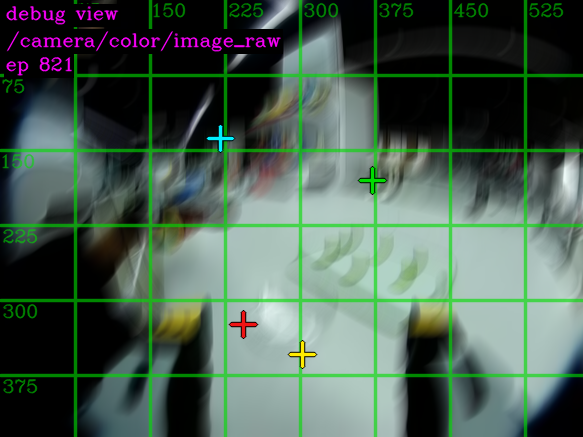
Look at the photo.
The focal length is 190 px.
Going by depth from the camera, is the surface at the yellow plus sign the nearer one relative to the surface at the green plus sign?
Yes

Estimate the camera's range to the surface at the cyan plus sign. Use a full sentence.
Along the camera's viewing axis, the surface at the cyan plus sign is 5.76 m out.

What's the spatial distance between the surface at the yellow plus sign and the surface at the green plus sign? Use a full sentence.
A straight line from the surface at the yellow plus sign to the surface at the green plus sign would be 3.49 m long.

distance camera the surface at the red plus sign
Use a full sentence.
From where the picture was taken, the surface at the red plus sign is about 0.22 m away.

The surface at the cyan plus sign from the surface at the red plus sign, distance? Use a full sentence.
A string stretched from the surface at the cyan plus sign to the surface at the red plus sign would measure 6.79 m.

